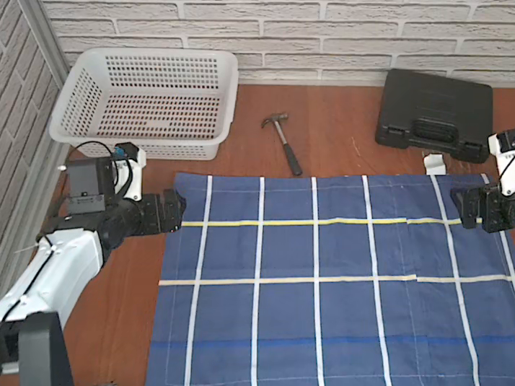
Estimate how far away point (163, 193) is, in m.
0.829
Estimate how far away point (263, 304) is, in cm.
90.0
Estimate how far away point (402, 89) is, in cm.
118.9
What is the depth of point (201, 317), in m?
0.897
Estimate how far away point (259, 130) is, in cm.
114.9
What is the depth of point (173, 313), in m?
0.889
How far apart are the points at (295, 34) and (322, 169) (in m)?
0.312
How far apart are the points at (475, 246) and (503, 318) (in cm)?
13.2
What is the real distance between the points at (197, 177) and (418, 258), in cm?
45.3
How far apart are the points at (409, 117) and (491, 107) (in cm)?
18.6
